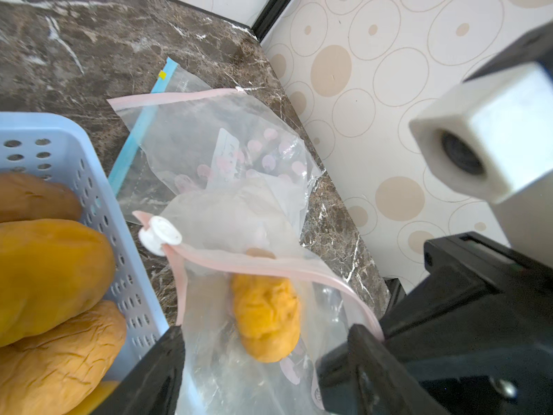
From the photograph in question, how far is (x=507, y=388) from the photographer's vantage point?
8.0cm

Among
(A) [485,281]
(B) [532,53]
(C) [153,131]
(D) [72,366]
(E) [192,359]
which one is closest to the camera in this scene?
(B) [532,53]

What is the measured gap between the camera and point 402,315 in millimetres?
106

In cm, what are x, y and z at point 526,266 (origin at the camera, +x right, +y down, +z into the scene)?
(10.5, 2.3, 10.3)

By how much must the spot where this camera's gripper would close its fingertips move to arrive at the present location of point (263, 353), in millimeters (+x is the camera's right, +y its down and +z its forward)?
(-6, 59, 90)

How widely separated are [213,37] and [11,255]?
1.599 feet

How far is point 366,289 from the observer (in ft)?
1.672

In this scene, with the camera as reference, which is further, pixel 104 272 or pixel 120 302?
pixel 120 302

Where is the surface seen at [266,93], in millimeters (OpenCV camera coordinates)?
(-23, -238, 518)

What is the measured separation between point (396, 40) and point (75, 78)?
56.3cm

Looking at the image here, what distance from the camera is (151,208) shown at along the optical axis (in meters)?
0.256

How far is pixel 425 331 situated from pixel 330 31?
637 mm

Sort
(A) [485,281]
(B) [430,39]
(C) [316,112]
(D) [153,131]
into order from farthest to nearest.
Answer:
1. (C) [316,112]
2. (B) [430,39]
3. (D) [153,131]
4. (A) [485,281]

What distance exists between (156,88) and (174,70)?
2.39 inches

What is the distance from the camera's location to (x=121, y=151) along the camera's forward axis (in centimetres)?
25.4

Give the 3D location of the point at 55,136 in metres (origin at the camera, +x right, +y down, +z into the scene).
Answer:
(-0.155, -0.046, 0.155)

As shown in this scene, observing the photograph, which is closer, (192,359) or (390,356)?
(390,356)

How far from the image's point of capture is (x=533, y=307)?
83 millimetres

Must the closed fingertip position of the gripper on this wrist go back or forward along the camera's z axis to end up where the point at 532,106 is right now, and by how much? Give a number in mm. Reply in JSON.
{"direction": "back", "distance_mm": 35}

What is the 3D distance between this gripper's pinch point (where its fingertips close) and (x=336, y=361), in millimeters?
35

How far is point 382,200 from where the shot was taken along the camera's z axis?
1.959ft

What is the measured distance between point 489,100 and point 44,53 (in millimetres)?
374

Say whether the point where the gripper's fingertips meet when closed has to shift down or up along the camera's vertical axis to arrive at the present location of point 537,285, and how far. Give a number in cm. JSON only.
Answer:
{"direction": "up", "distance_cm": 2.3}

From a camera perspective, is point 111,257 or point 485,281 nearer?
point 485,281

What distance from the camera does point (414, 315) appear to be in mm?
103

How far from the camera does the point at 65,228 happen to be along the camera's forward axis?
5.22 inches

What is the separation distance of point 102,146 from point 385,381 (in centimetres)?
30.3
